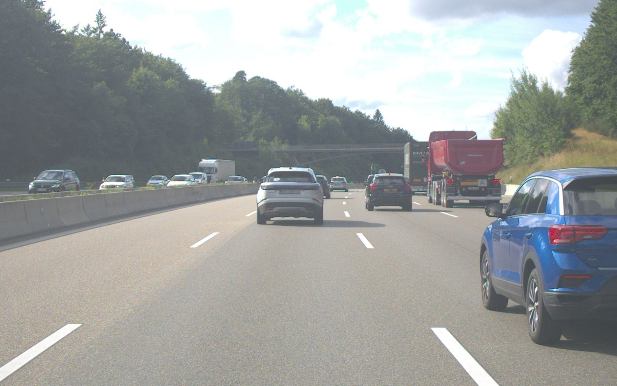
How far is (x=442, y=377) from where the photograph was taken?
8953 mm

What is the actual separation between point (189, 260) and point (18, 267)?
2955 millimetres

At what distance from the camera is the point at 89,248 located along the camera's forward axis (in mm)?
23043

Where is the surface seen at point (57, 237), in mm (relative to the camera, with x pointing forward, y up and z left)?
(26693, -990, 5587)

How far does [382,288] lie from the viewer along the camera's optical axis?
15.6 m

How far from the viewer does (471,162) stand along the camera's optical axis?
5107cm

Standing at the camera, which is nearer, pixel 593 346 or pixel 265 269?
pixel 593 346

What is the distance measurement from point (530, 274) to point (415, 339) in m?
1.23

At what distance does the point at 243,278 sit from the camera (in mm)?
16945

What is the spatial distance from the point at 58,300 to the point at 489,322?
16.8 feet

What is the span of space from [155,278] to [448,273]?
4.41 metres

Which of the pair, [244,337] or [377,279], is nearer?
[244,337]

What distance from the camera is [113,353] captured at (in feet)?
32.8

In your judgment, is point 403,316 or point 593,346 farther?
point 403,316

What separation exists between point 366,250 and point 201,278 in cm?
668

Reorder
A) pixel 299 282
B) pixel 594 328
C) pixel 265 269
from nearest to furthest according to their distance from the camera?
1. pixel 594 328
2. pixel 299 282
3. pixel 265 269

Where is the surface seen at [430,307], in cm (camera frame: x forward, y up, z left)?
(1353, -128, -137)

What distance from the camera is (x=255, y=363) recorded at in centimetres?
956

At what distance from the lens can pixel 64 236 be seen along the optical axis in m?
27.3

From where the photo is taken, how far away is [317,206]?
107 ft

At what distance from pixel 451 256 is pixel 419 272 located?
3453 millimetres

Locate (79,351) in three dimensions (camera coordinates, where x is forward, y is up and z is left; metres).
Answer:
(10.16, -1.34, 1.94)

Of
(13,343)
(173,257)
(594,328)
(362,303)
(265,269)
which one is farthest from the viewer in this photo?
(173,257)
